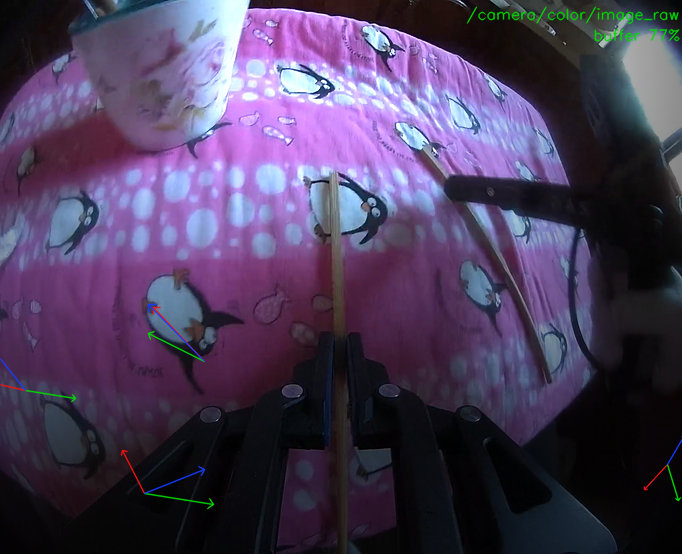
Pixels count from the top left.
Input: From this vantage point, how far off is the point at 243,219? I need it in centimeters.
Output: In camera coordinates, the point at 243,219 has a depth of 13.9 centimeters.
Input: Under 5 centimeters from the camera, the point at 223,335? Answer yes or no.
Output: No.
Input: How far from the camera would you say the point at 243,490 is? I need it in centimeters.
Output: Measured from the camera, the point at 243,490 is 4.1 centimeters away.
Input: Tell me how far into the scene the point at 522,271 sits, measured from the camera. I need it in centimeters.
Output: The point at 522,271 is at a depth of 18.7 centimeters.
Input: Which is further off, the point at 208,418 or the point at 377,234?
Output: In terms of distance to the camera, between the point at 208,418 and the point at 377,234 the larger belongs to the point at 377,234.
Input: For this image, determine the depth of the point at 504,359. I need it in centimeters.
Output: From where the picture was taken, the point at 504,359 is about 15.9 centimeters away.
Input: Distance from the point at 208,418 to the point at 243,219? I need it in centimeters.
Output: From the point at 243,219 to the point at 208,418 it is 10.8 centimeters.
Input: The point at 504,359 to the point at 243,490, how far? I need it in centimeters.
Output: As the crow flies, the point at 504,359 to the point at 243,490 is 18.6 centimeters.
